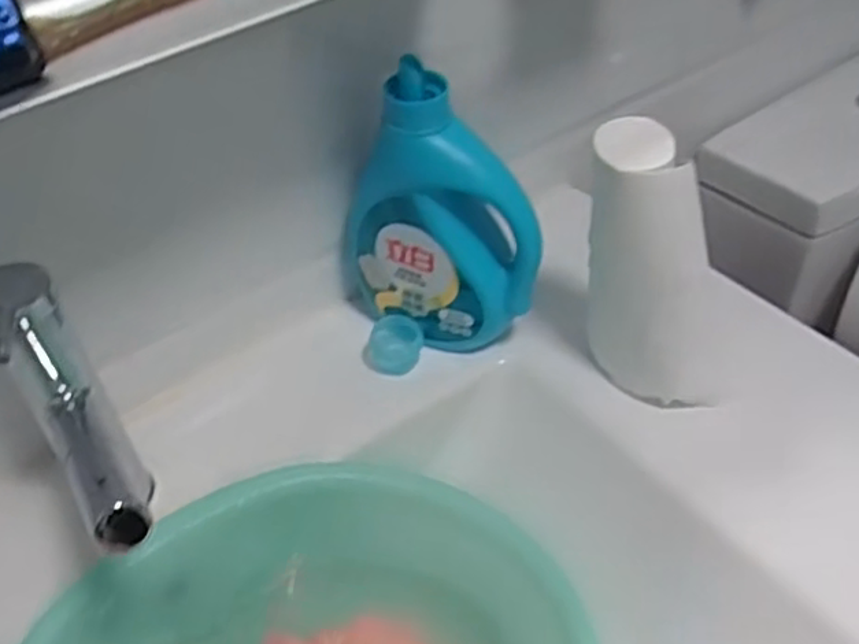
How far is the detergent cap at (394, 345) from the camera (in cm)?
65.9
